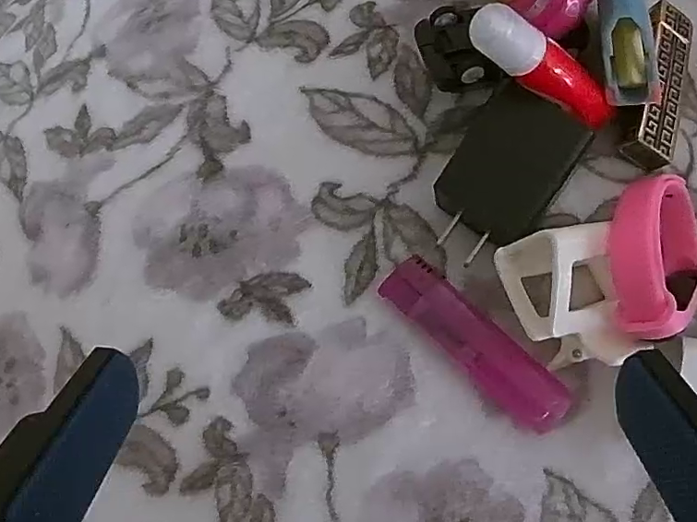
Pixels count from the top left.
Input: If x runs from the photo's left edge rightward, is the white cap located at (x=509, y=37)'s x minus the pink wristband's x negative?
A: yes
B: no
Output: A
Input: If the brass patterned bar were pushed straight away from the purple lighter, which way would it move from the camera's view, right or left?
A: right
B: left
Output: A
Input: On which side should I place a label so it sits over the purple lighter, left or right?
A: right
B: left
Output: A
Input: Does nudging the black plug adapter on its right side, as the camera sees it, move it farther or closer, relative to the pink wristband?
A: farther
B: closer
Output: A
